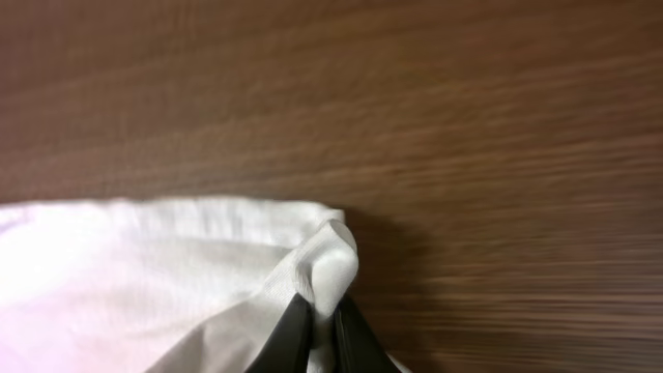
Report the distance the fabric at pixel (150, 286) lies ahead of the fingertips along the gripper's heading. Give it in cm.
3.4 centimeters.
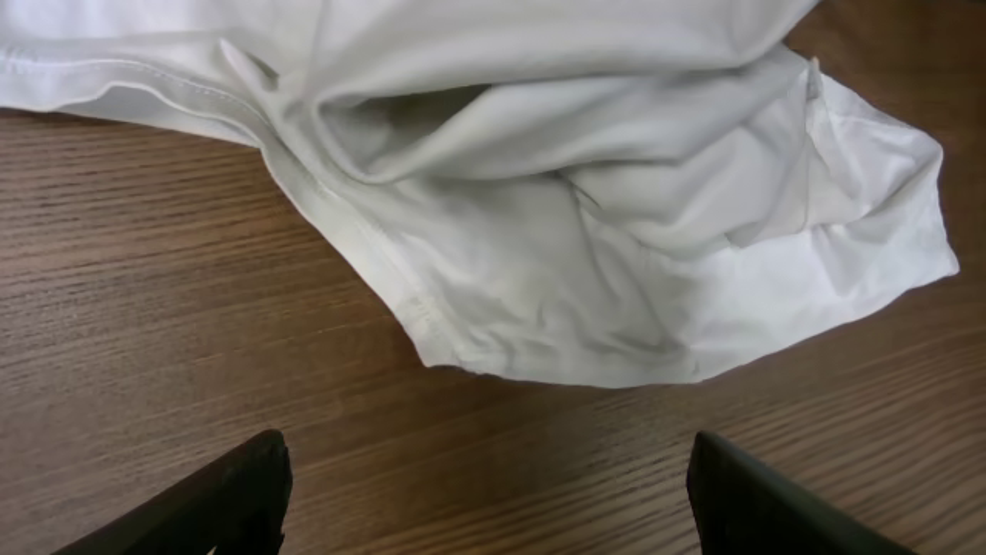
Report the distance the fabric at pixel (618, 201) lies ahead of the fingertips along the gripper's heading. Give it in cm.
14.1 centimeters.
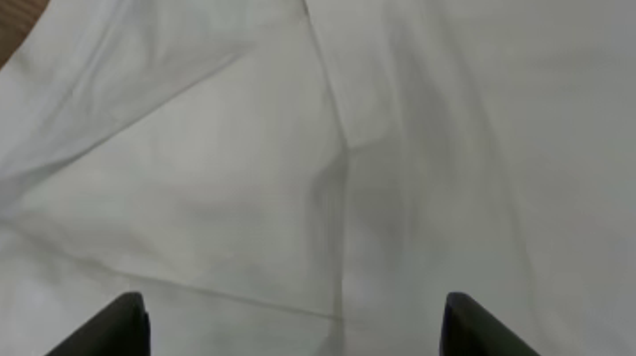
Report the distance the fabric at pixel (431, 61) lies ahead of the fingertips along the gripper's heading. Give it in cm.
13.7 centimeters.
